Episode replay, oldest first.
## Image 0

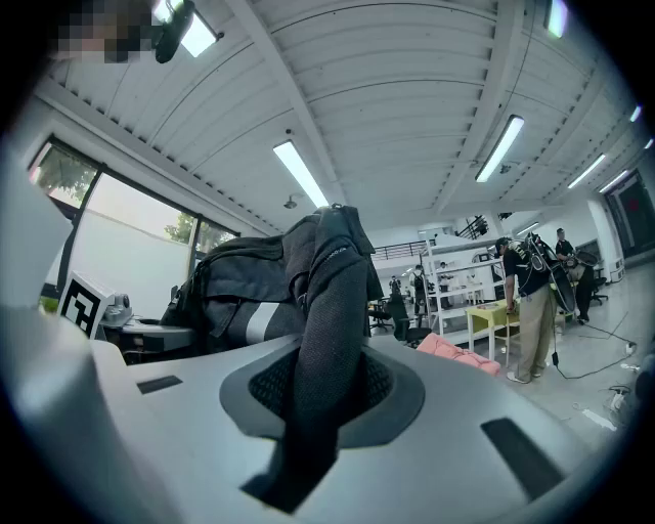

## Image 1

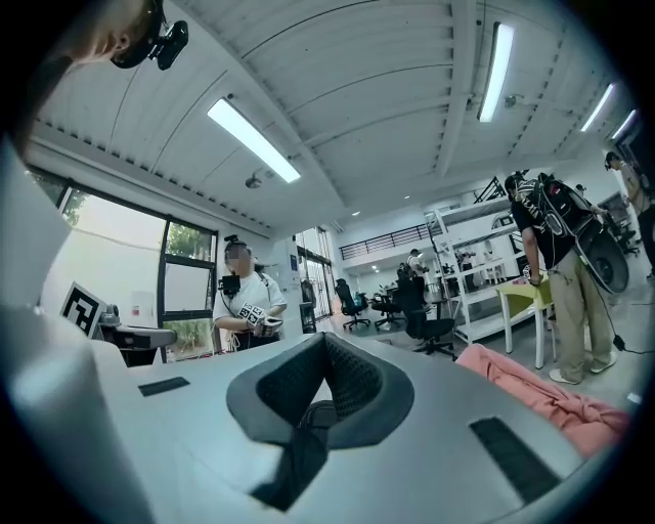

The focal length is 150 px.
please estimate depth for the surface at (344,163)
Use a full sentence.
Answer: The distance from the camera to the surface at (344,163) is 6.7 feet.
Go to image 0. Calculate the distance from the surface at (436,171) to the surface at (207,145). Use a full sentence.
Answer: A straight line from the surface at (436,171) to the surface at (207,145) would be 10.5 feet long.
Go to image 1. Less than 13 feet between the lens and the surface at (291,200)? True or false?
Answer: true
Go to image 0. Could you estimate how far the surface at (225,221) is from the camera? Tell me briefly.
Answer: The depth of the surface at (225,221) is 8.2 feet.
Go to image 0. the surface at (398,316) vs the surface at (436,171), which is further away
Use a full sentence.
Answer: Looking at the surface at (398,316) and the surface at (436,171), the one further back is the surface at (398,316).
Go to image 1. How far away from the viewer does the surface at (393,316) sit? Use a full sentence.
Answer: The distance between the lens and the surface at (393,316) is 9.2 feet.
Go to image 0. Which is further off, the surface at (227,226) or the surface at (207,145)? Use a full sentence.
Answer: When the surface at (227,226) and the surface at (207,145) are compared by camera distance, the farther is the surface at (227,226).
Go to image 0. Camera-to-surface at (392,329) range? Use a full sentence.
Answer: Looking through the camera, the surface at (392,329) is about 10.5 feet away.
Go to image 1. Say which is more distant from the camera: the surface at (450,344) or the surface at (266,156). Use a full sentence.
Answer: Comparing the surface at (450,344) with the surface at (266,156), the object at greater depth is the surface at (450,344).
